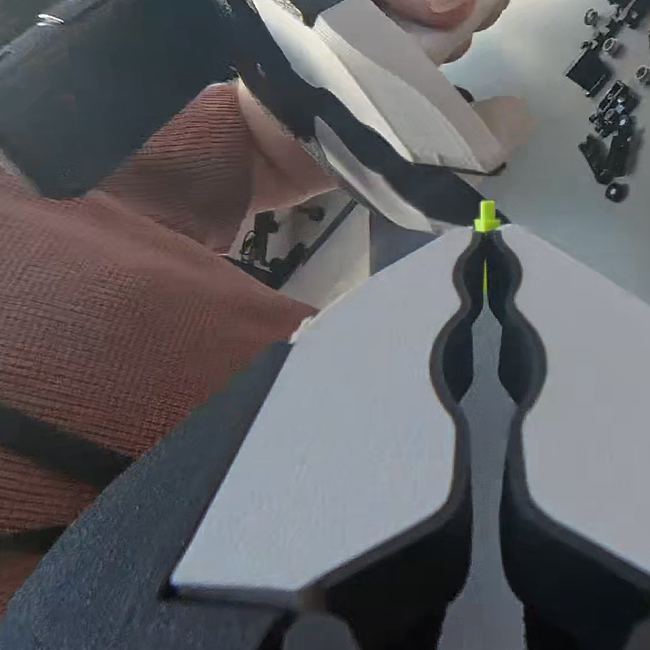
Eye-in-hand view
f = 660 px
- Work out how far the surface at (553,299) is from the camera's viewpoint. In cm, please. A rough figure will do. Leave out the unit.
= 10
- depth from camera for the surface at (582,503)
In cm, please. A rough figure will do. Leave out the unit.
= 7
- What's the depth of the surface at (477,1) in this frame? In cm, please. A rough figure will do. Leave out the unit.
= 16
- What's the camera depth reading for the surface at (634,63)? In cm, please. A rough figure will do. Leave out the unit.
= 26
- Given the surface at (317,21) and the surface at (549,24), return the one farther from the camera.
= surface at (549,24)
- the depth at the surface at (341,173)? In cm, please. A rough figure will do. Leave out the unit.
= 23
